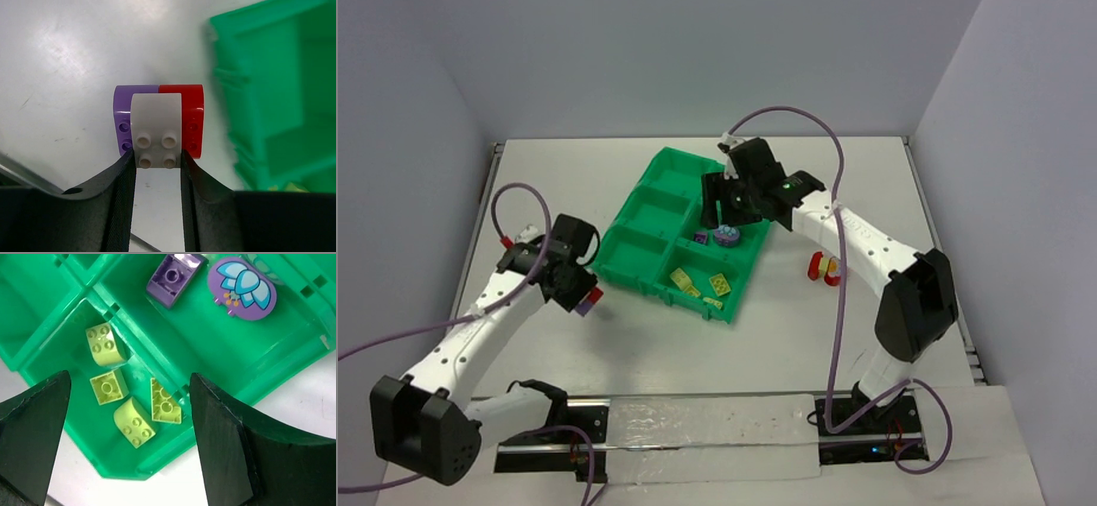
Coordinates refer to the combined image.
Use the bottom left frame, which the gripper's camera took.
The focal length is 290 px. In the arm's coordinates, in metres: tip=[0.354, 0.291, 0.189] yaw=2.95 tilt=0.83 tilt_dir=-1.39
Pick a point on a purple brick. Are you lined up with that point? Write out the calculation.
Purple brick: pixel (173, 276)
Going straight down, the gripper lands at: (192, 342)
Error right in the image ≈ -0.016 m
Error up in the image ≈ 0.066 m
Image right, in the arm's axes = (cos(yaw), sin(yaw)) = (cos(2.95), sin(2.95)) = (-0.982, 0.190)
Image up, in the arm's axes = (-sin(yaw), cos(yaw)) = (-0.190, -0.982)
Move = error right * image right + error up * image up = -0.016 * (-0.982, 0.190) + 0.066 * (-0.190, -0.982) = (0.003, -0.068) m
Goal = tip + move = (0.354, 0.291) + (0.003, -0.068) = (0.357, 0.223) m
Distance to move = sqrt(0.003^2 + (-0.068)^2) = 0.068 m
Lined up (within 0.02 m)? 0.068 >= 0.02, so no
